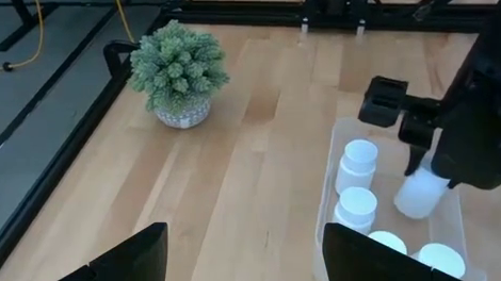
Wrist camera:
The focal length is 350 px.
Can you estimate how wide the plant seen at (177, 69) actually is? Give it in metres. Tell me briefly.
Best guess: 0.140 m.
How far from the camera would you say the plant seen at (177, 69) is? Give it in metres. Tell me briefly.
Somewhere near 0.477 m.
